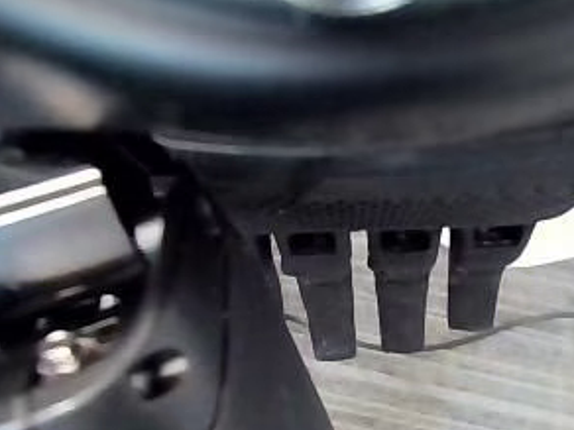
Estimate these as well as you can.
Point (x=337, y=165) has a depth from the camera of 7 centimetres.
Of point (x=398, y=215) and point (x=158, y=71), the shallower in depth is point (x=158, y=71).
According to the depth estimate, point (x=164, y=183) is 7 centimetres from the camera.
